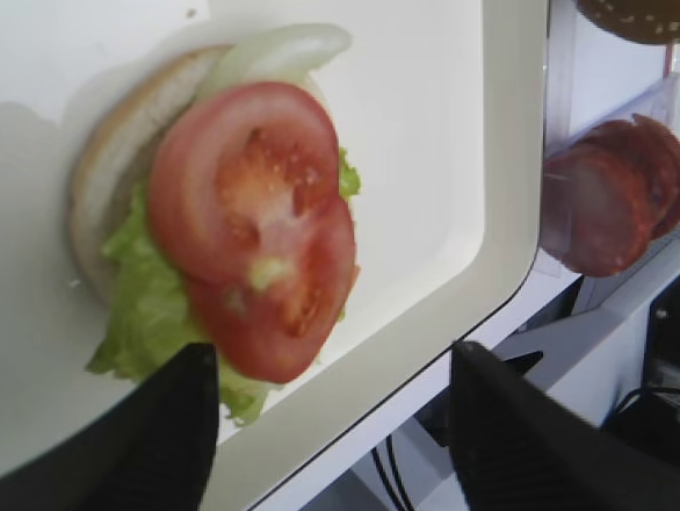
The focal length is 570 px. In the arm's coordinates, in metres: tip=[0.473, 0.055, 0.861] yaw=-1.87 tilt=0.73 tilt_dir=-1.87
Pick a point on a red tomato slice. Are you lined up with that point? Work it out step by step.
Red tomato slice: pixel (245, 173)
Going straight down, the gripper lands at: (227, 315)
Gap right in the image ≈ 0.010 m
Gap up in the image ≈ 0.036 m
Image right, in the arm's axes = (cos(yaw), sin(yaw)) = (cos(-1.87), sin(-1.87)) = (-0.295, -0.956)
Image up, in the arm's axes = (-sin(yaw), cos(yaw)) = (0.956, -0.295)
Move = gap right × image right + gap up × image up = 0.010 × (-0.295, -0.956) + 0.036 × (0.956, -0.295) = (0.031, -0.020) m
Target = tip + move = (0.473, 0.055) + (0.031, -0.020) = (0.504, 0.035) m
Length of the move = √(0.031² + (-0.020)²) = 0.037 m
Lined up (within 0.02 m)? 0.037 ≥ 0.02, so no
